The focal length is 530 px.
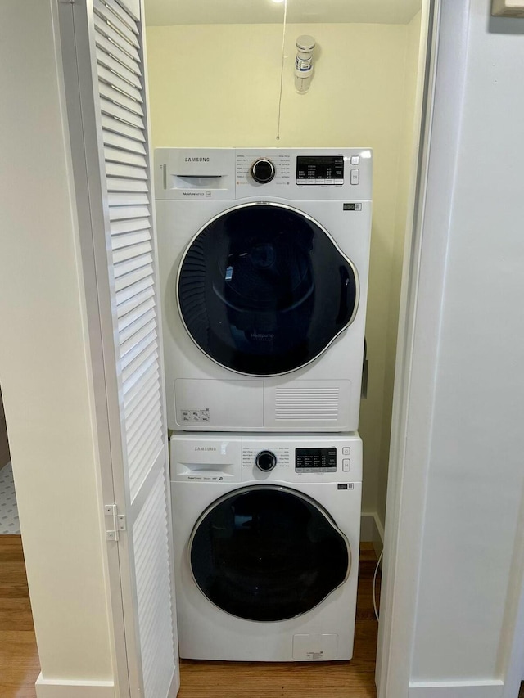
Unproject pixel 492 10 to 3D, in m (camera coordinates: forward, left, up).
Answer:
(1.15, -0.50, 0.74)

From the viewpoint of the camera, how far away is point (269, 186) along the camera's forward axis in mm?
1488

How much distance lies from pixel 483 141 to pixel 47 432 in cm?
123

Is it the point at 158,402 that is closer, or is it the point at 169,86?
the point at 158,402

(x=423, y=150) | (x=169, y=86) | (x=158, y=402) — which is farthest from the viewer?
(x=169, y=86)

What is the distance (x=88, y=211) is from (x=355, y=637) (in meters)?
1.76

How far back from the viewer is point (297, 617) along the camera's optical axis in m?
1.74

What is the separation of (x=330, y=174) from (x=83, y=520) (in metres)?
1.13

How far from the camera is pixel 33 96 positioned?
1002 millimetres

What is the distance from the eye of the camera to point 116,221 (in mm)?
1132

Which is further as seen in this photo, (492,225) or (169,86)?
(169,86)

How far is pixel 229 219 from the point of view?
1494 mm

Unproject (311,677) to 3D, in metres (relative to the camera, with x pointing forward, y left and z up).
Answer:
(1.78, -0.17, -1.11)

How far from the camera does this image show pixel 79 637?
1427mm

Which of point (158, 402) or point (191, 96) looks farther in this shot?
point (191, 96)

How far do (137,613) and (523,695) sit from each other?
1.34 m

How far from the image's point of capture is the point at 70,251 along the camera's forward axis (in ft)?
3.61

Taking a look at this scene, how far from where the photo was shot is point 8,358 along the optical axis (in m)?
1.19

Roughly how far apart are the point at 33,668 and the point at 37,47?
6.19 feet

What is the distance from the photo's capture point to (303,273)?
152cm

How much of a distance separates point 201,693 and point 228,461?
784mm

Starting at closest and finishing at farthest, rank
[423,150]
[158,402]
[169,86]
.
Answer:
[423,150], [158,402], [169,86]

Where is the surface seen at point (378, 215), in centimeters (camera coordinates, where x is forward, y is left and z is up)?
(212, -47, 54)
